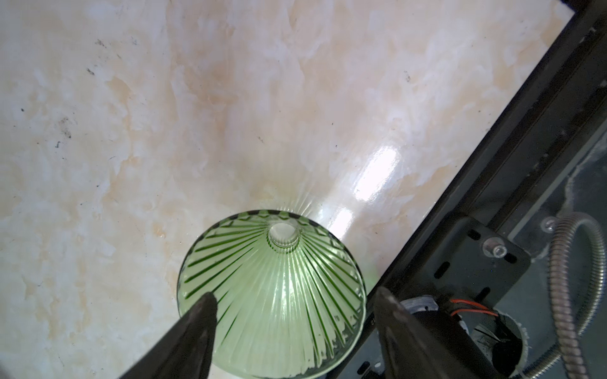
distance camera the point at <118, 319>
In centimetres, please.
21 centimetres
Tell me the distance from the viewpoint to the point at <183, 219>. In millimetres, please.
187 millimetres
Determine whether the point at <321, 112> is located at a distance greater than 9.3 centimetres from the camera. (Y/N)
Y
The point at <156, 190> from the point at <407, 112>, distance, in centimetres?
21 centimetres
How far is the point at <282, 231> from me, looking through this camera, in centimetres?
18 centimetres
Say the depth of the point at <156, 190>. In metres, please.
0.18 metres
